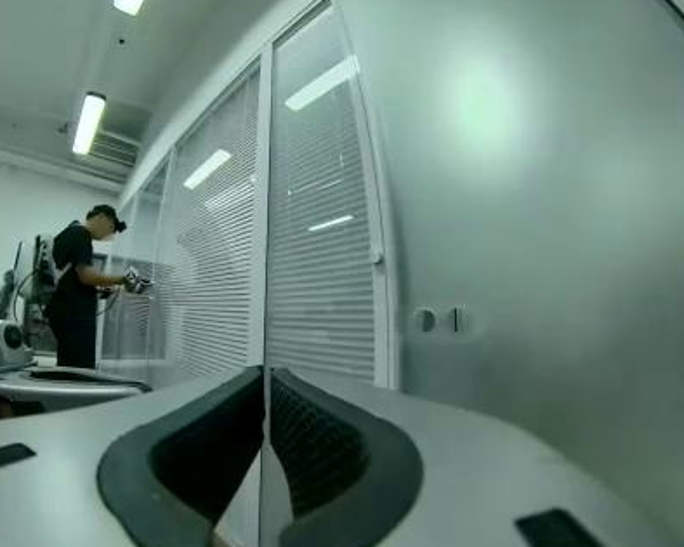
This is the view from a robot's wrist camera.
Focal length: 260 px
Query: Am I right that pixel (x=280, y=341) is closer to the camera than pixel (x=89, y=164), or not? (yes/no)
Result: yes
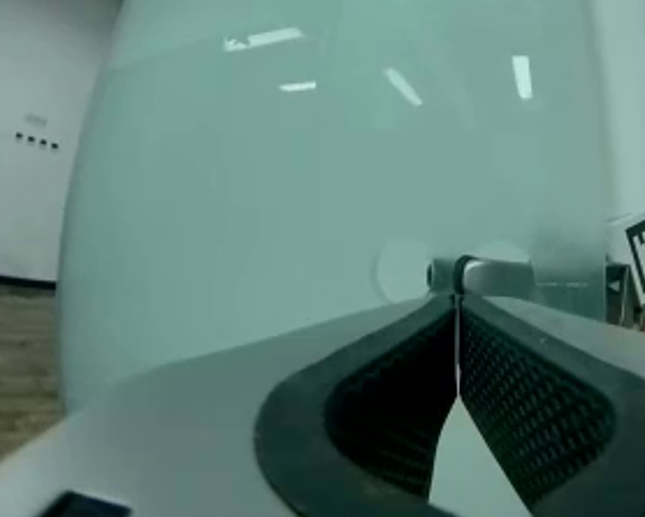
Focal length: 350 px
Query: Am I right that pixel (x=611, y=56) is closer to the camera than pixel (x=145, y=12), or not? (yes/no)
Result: yes
